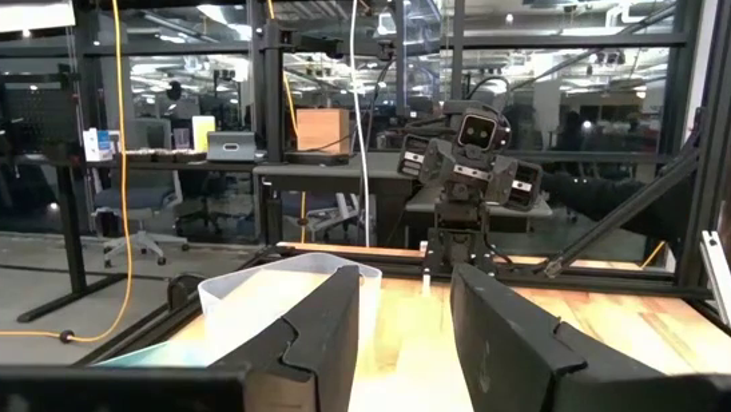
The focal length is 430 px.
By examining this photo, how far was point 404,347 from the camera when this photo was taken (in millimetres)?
529

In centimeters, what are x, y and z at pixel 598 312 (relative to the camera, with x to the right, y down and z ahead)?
(34.0, 15.5, 62.4)

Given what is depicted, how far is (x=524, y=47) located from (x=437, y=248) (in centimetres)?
299.4

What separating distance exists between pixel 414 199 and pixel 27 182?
4.352m

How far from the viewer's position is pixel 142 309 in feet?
8.350

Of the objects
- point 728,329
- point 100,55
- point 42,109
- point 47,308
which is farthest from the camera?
point 100,55

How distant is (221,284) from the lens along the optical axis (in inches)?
20.83

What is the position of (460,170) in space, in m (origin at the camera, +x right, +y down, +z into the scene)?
(0.126, -0.047, 0.575)

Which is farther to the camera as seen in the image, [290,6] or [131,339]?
[290,6]

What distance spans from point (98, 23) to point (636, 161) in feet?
14.258

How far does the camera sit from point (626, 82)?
3205 mm

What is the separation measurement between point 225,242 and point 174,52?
5.303 ft

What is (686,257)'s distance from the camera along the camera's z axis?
659 millimetres

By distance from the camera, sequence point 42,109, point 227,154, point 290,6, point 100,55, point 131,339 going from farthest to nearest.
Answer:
point 100,55
point 290,6
point 42,109
point 227,154
point 131,339

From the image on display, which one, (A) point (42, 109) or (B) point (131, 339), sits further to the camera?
(A) point (42, 109)

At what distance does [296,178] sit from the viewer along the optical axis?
3.866 feet

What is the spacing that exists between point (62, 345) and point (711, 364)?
260.0 cm

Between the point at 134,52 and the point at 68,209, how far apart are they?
1571 millimetres

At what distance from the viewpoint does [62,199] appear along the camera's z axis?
2608 millimetres

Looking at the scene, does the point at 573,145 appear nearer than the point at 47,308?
No

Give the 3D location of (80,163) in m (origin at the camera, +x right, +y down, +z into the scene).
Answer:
(-1.368, -0.202, 2.077)

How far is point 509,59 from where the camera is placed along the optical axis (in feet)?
10.790

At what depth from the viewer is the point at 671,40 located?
3106 millimetres
